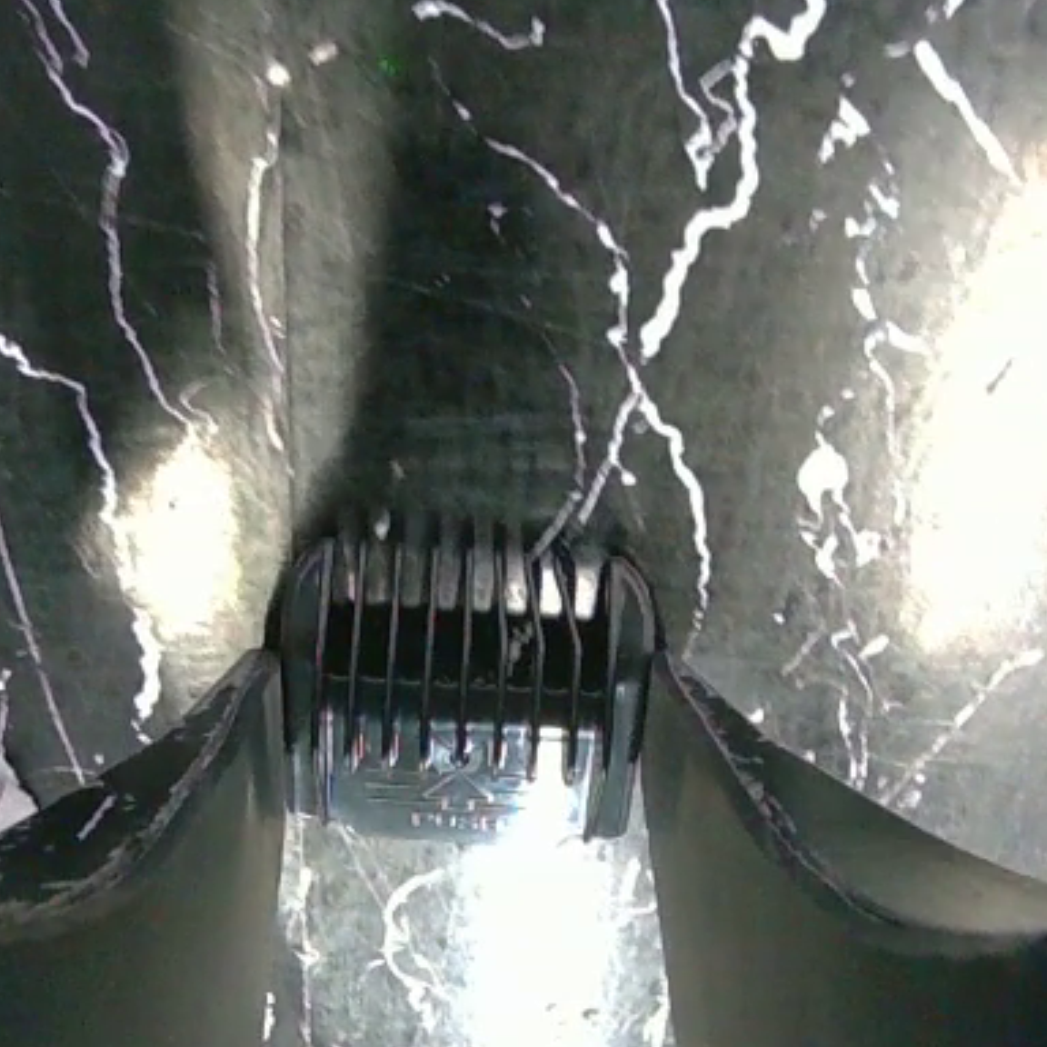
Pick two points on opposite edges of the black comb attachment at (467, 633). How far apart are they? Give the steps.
Actual size ≈ 4.4 cm
Edges: (467, 519), (467, 835)
Size in pixels = 835 - 519 = 316 px
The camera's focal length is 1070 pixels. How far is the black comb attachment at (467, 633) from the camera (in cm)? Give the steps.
Distance = focal length × actual size / size in pixels = 1070 × 4.4 / 316 = 14.9 cm
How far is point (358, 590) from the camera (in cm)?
14.1
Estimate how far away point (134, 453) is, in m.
0.136
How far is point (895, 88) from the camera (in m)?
0.112
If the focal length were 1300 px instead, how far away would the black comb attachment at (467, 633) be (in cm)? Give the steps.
Distance = focal length × actual size / size in pixels = 1300 × 4.4 / 316 = 18.1 cm
